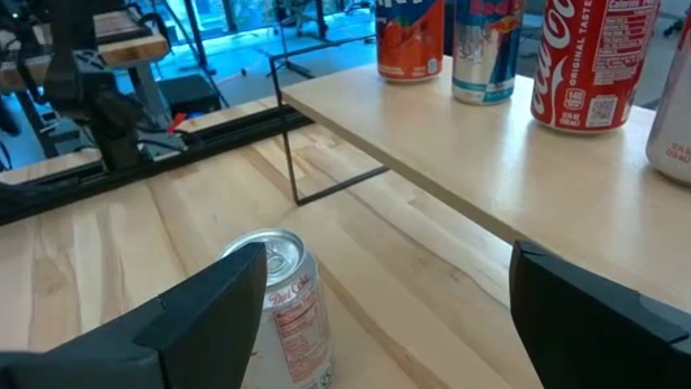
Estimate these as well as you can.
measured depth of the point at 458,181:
26.1 cm
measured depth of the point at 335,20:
452.8 cm
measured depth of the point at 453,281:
39.0 cm
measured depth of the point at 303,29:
430.1 cm
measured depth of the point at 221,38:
380.5 cm
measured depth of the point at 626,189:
23.7 cm
